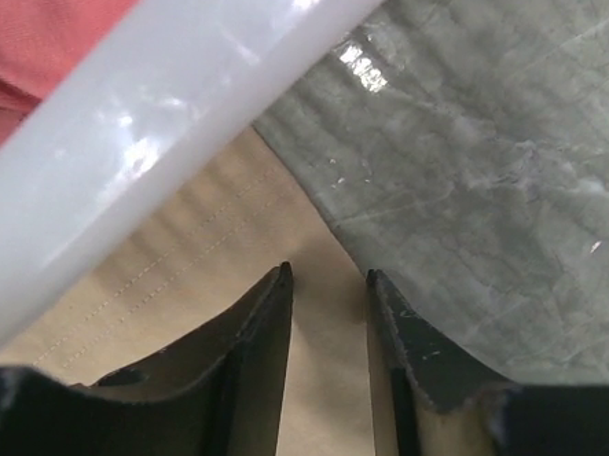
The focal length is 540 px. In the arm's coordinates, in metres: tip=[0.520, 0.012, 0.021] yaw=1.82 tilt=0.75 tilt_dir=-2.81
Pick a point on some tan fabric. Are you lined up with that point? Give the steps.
Tan fabric: pixel (239, 219)
Spot straight below the gripper: (330, 275)
Gap right in the image ≈ -0.026 m
Gap up in the image ≈ 0.016 m
Image right, in the arm's axes = (cos(yaw), sin(yaw)) = (cos(1.82), sin(1.82)) = (-0.247, 0.969)
Image up, in the arm's axes = (-sin(yaw), cos(yaw)) = (-0.969, -0.247)
Move = gap right · image right + gap up · image up = -0.026 · (-0.247, 0.969) + 0.016 · (-0.969, -0.247) = (-0.009, -0.029) m
Target = tip + move = (0.520, 0.012) + (-0.009, -0.029) = (0.511, -0.017) m
Length of the move = √((-0.009)² + (-0.029)²) = 0.030 m
Lined up (within 0.02 m)? 0.030 ≥ 0.02, so no
